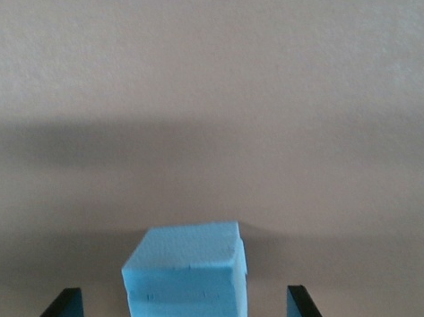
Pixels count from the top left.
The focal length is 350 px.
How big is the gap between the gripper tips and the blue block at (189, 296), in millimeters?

3 millimeters in a straight line.

